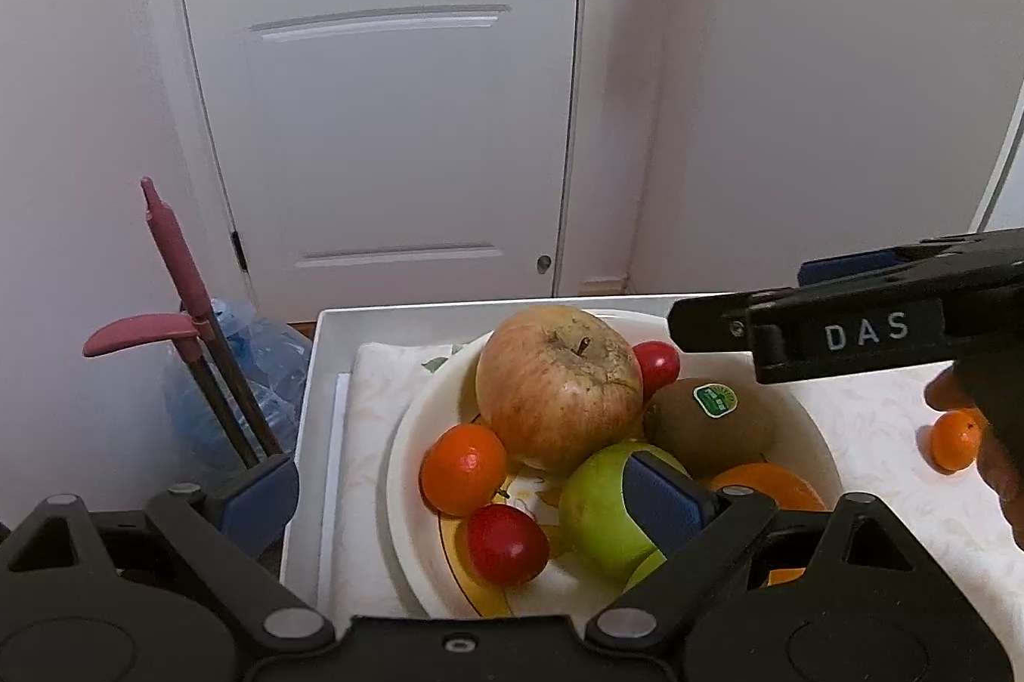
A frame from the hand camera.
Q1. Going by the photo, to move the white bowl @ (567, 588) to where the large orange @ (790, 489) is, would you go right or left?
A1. Right

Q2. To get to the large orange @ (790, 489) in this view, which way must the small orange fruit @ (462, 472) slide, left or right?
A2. Right

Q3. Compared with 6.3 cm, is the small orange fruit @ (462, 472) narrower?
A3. Yes

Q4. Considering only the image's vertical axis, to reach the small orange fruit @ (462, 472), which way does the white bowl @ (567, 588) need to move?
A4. Up

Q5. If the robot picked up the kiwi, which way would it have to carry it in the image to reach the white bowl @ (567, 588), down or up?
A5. Down

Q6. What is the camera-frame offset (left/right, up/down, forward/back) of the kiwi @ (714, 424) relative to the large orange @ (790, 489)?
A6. Left: 1.9 cm, up: 2.1 cm, forward: 3.8 cm

